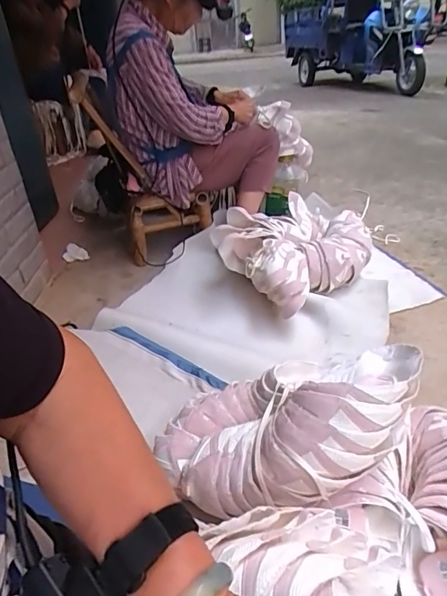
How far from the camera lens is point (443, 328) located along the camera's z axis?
3.987ft

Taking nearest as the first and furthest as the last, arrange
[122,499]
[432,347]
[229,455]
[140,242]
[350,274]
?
[122,499], [229,455], [432,347], [350,274], [140,242]

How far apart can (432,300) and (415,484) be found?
0.75 m

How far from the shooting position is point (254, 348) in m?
1.14

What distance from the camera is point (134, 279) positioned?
151.9 centimetres

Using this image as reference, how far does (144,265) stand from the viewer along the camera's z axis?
153.6cm

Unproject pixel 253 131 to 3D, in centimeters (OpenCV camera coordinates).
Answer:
(9.9, -55.6, 149.4)

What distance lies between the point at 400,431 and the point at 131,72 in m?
1.14

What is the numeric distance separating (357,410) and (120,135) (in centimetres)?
115.3

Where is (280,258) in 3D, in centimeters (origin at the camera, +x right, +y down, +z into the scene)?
(15.9, -11.0, 124.4)

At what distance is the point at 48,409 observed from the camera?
0.974 ft

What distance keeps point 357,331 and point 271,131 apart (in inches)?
29.26

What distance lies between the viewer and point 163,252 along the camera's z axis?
5.174 ft

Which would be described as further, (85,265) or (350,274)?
(85,265)

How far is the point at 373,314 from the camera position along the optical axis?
124.4 cm

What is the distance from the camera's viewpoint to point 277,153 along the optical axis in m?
1.54

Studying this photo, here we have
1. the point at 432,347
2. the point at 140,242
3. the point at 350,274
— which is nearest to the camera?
the point at 432,347

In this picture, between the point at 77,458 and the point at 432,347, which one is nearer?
the point at 77,458

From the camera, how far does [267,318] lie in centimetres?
126.8

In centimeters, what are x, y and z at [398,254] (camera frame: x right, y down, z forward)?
(62.1, -15.5, 158.9)

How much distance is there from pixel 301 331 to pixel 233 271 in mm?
337

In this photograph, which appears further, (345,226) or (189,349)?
(345,226)

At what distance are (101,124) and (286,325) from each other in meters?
0.82
